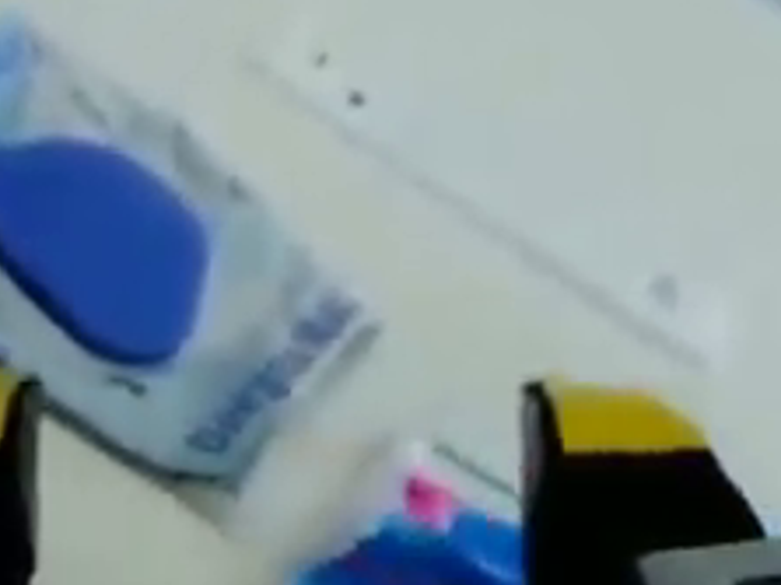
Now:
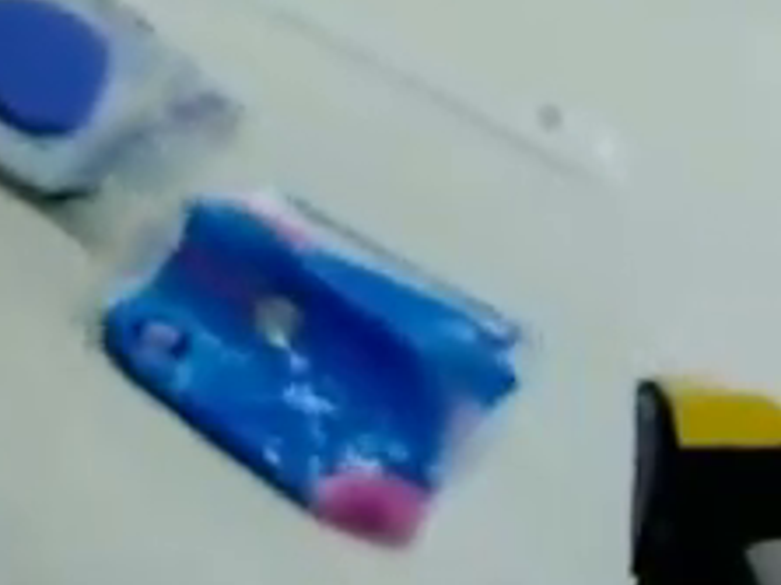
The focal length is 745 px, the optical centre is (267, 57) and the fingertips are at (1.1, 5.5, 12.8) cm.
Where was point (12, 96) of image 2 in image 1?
[87, 310]
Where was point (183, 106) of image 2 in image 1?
[306, 323]
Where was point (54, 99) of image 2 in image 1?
[144, 318]
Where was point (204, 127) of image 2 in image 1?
[333, 349]
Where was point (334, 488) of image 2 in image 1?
out of view
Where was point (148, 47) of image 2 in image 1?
[248, 226]
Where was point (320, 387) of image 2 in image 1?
out of view
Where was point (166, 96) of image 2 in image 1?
[281, 306]
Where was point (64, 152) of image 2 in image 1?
[170, 400]
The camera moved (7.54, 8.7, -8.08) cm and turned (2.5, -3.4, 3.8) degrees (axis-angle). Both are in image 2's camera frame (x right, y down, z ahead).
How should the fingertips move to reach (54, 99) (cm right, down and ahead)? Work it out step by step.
Same point in image 1: (144, 318)
Lens distortion: small
With the camera's turn undone = (144, 318) rotated by (-2.5, 3.4, -3.8) degrees = (206, 359)
Disparity in y = 359 - 99 = 260 px
Pixels from centre = 359 - 57 = 302 px
Depth = (focal length * move down - pixels from centre * move ahead) / disparity = (745 * 8.7 - 302 * (-8.08)) / 260 = (6481.5 - (-2440.16)) / 260 = 8921.66 / 260 = 34.3 cm
Right of the camera: about -10.1 cm
Down from the camera: about 2.0 cm
From the fingertips = (right, down, depth) - fingertips = (-10.1, 2.0, 34.3) - (1.1, 5.5, 12.8) = (-11.2, -3.5, 21.5) cm
Is that point where the fingertips would close? no
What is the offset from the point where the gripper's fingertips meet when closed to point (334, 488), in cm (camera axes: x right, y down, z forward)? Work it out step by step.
Same point in image 1: out of view, so can't triangulate
Estimated depth: about 20.7 cm
Right of the camera: about 2.1 cm
Down from the camera: about 13.7 cm
From the fingertips = (right, down, depth) - fingertips = (2.1, 13.7, 20.7) - (1.1, 5.5, 12.8) = (1.0, 8.2, 7.9) cm
Is that point where the fingertips would close? no
